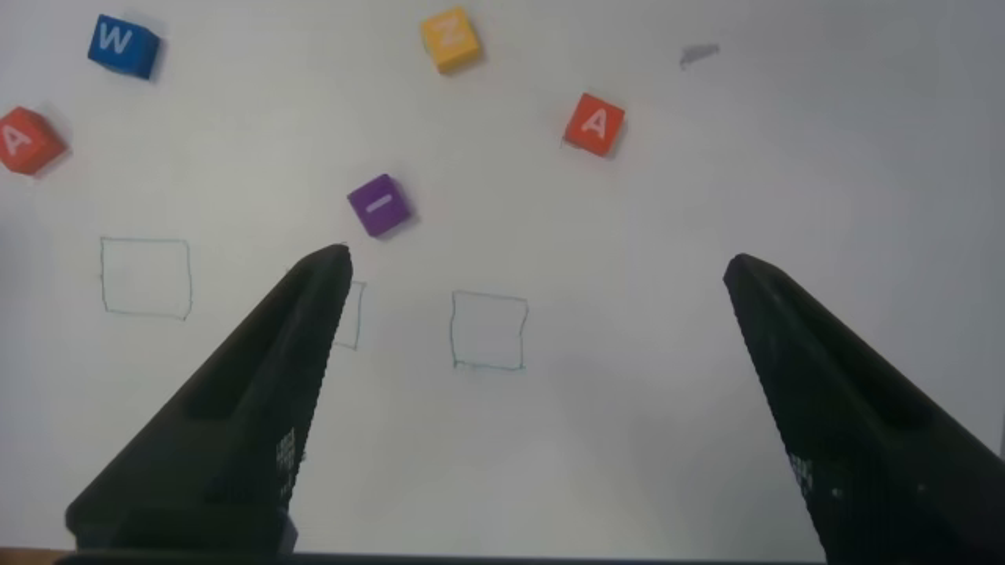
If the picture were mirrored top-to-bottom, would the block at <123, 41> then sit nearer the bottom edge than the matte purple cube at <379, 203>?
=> Yes
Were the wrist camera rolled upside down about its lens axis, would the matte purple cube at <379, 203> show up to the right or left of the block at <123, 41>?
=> Left
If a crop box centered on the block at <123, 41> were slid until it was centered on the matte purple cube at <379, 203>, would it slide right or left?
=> Right
